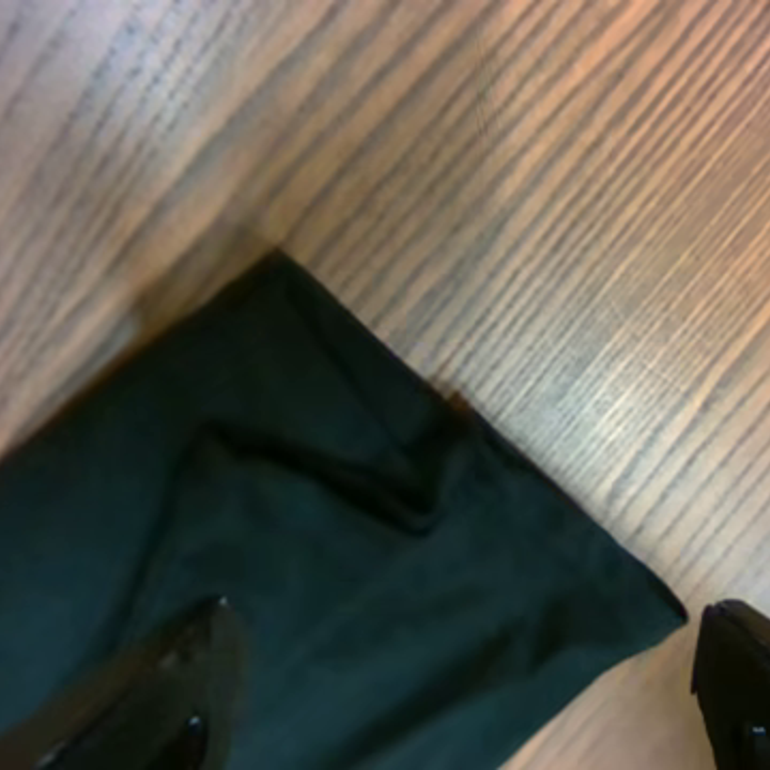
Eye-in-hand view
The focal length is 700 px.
the dark fabric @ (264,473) from gripper fingertips = 113mm
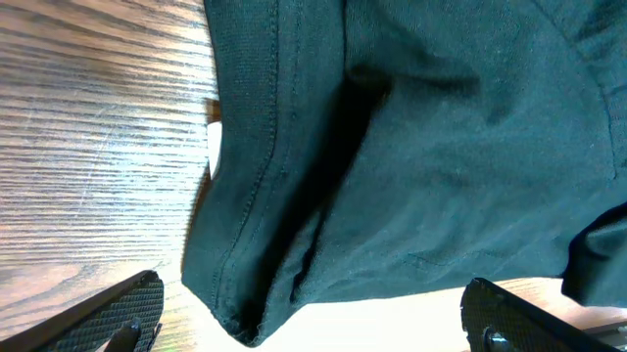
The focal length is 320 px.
the dark fabric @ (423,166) from gripper fingertips = 69mm
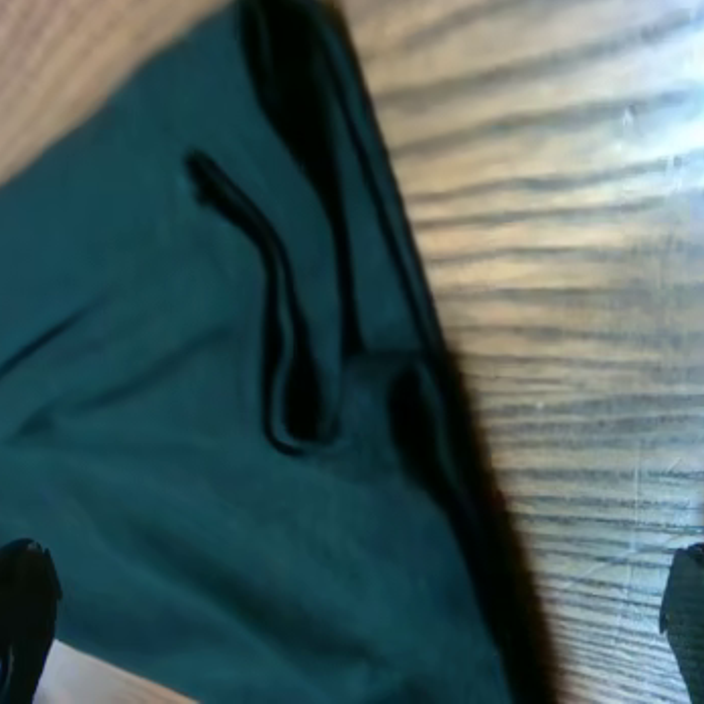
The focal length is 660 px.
the dark fabric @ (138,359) from gripper fingertips = 132mm
